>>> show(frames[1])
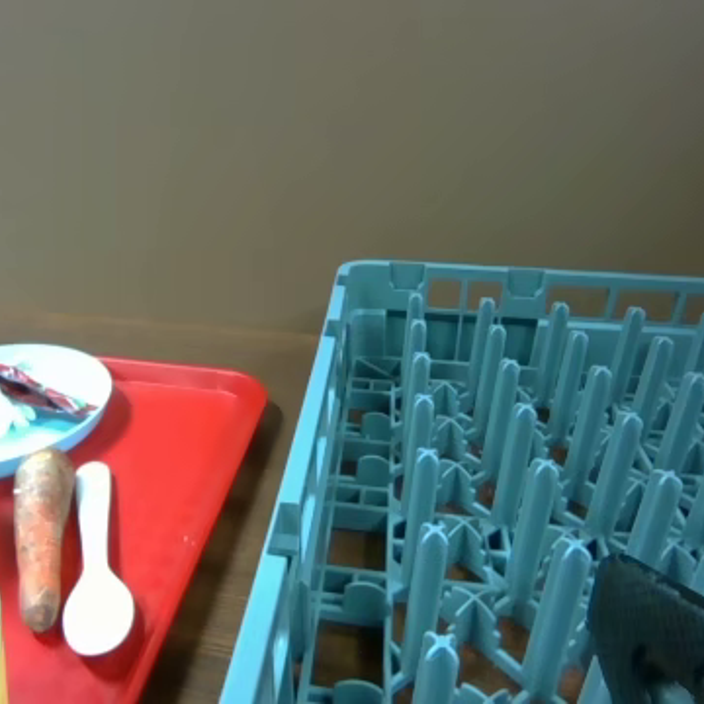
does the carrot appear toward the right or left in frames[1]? left
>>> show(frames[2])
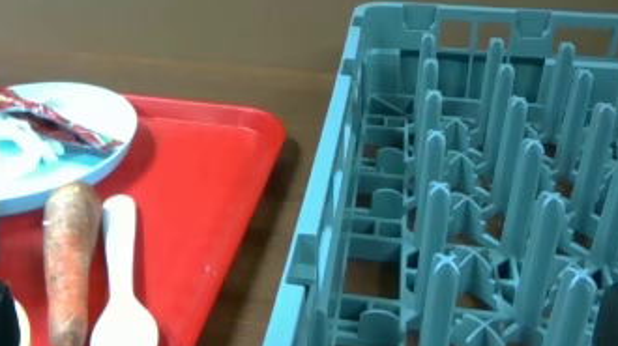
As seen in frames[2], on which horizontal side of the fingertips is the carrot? left
